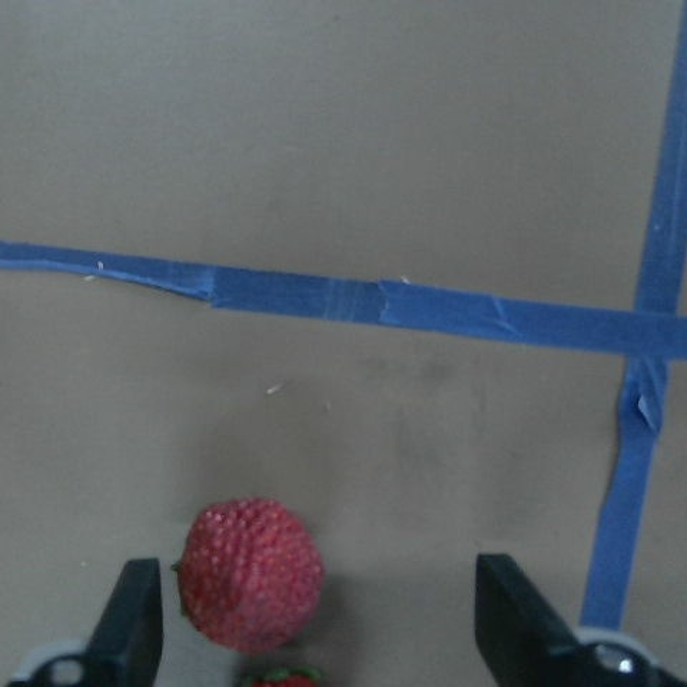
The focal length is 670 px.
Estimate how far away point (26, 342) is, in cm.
15.8
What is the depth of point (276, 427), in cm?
15.9
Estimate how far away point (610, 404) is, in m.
0.16
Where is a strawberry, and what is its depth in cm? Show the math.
Position in the image: (252, 566)
Opposite edges: (226, 644), (276, 501)
Size in the image = sqrt((276 - 226)**2 + (644 - 501)**2) = 151 px
Physical size ~ 3.1 cm
Depth = focal length * physical size / size in the image = 670 * 3.1 / 151 = 13.8 cm
